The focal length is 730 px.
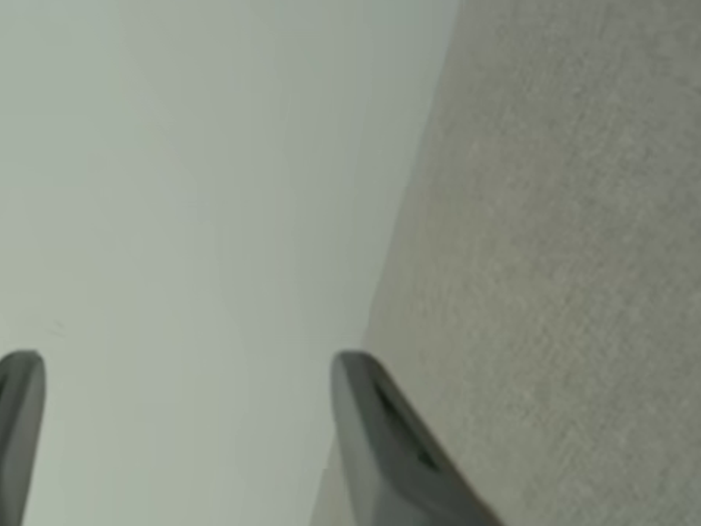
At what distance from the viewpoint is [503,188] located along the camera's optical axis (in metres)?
0.310

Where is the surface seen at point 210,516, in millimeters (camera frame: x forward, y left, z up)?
(867, 170, -317)

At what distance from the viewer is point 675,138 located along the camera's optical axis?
8.61 inches

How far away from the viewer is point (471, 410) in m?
0.313

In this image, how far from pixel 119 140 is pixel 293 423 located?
375 mm

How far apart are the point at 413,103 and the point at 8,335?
0.443 meters

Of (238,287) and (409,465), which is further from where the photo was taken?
(238,287)

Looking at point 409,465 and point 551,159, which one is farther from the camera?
point 551,159

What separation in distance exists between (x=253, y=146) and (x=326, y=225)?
4.08 inches

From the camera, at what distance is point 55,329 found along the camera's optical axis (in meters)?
0.686

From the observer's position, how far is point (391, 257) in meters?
0.461

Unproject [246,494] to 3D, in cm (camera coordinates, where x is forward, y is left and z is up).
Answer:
(85.5, 12.4, -28.2)

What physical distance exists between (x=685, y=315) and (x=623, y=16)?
0.097 metres

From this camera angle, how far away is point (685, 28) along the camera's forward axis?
0.221m

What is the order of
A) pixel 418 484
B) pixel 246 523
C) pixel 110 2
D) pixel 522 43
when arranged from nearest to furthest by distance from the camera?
pixel 418 484 → pixel 522 43 → pixel 110 2 → pixel 246 523

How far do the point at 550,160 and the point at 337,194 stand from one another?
39.4 cm

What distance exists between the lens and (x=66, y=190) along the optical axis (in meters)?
0.613

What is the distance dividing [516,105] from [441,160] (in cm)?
8.4

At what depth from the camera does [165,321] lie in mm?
703

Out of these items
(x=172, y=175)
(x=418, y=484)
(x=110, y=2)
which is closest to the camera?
(x=418, y=484)

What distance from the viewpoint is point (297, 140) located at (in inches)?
24.77

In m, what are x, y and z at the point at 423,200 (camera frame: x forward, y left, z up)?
(0.404, -0.037, 0.033)

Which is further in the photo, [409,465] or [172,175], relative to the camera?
[172,175]
